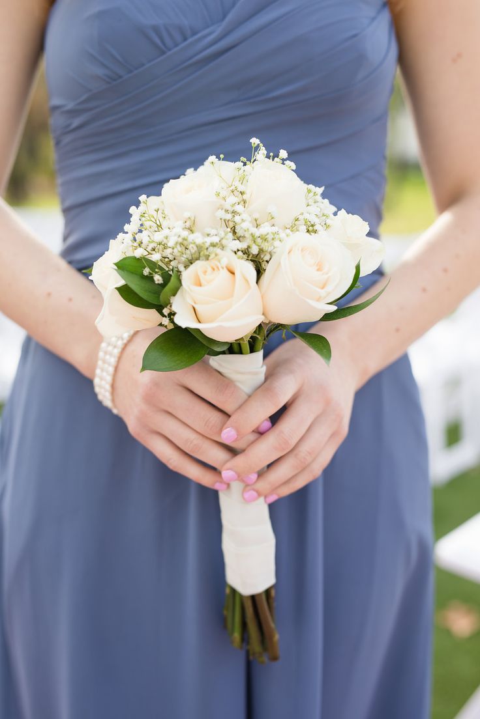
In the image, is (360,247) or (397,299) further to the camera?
(397,299)

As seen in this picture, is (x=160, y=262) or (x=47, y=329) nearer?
(x=160, y=262)

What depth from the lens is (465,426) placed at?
5.07 metres

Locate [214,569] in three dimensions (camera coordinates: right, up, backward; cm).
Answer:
(-6, -45, -149)

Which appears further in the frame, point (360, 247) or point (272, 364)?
point (272, 364)

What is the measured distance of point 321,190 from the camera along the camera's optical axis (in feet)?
3.61

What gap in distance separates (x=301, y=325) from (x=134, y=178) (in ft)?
1.58

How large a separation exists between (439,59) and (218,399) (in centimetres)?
95

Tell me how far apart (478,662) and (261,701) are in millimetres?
1856

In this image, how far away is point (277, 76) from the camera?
57.4 inches

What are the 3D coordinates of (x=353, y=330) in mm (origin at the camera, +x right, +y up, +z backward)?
(227, 58, -1396)

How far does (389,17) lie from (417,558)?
124 cm

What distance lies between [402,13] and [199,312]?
104 cm

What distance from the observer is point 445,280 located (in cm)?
151

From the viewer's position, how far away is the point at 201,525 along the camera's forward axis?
1.47 metres

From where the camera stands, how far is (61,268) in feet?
4.79

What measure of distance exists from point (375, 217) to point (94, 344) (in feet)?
2.46

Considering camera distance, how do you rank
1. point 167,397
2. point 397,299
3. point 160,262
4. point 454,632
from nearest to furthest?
point 160,262 → point 167,397 → point 397,299 → point 454,632

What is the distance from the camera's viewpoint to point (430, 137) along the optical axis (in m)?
1.65

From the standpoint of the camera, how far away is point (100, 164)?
1546 mm

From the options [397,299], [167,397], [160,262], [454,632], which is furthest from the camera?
[454,632]

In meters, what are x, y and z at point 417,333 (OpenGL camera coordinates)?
(0.38, 0.06, -1.51)

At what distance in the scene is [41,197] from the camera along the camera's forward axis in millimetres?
16391
